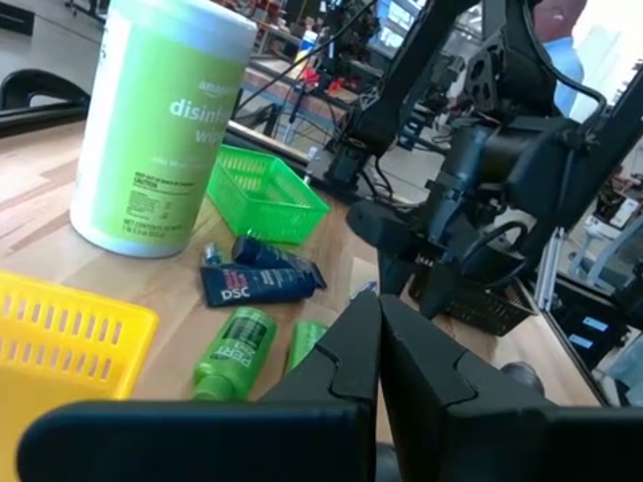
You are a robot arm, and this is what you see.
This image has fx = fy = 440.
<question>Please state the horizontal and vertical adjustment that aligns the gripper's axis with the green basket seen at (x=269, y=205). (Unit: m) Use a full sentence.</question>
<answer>The sideways and vertical offset from the gripper's axis to the green basket seen at (x=269, y=205) is 0.085 m left and 0.067 m down.</answer>
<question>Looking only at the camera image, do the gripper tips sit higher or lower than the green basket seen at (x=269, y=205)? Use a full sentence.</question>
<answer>In the camera image, the gripper tips appear lower than the green basket seen at (x=269, y=205).</answer>
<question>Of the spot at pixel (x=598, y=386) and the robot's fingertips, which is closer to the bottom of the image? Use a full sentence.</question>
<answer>The spot at pixel (x=598, y=386) is closer to the bottom edge than the robot's fingertips.</answer>
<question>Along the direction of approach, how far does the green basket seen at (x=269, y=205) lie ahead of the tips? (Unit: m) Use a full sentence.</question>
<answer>In the gripper's forward direction, the gap from the tips to the green basket seen at (x=269, y=205) measures 0.370 m.</answer>
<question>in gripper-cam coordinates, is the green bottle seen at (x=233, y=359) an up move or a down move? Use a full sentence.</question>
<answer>In the wrist camera image, pointing straight at the green bottle seen at (x=233, y=359) requires the gripper to move down.</answer>
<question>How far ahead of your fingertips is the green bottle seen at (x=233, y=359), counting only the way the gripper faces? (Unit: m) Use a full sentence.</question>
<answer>For the fingertips to be even with the green bottle seen at (x=233, y=359), the arm must advance 0.154 m.</answer>
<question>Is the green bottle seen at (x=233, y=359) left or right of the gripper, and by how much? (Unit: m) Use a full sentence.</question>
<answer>The off-center distance of the green bottle seen at (x=233, y=359) from the gripper centerline is 0.080 m left.</answer>
